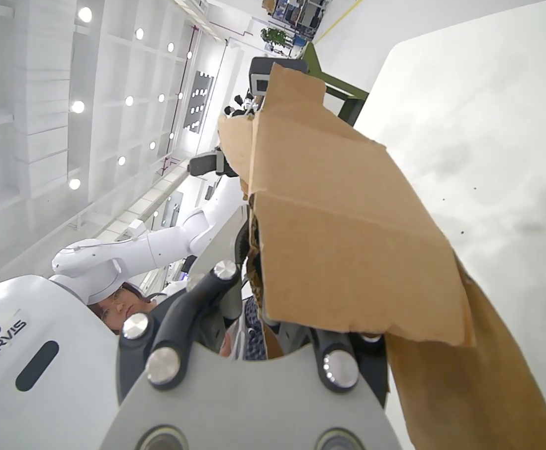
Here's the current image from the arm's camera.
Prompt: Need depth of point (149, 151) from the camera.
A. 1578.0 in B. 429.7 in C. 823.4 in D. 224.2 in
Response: D

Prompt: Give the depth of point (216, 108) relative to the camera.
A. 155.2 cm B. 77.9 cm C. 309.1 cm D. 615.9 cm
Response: D

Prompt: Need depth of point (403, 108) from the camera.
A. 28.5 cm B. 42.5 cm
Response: B

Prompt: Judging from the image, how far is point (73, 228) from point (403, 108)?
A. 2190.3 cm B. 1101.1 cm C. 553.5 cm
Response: C

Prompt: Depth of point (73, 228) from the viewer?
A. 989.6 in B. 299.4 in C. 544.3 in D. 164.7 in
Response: D

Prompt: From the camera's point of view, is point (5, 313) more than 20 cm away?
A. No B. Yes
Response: B

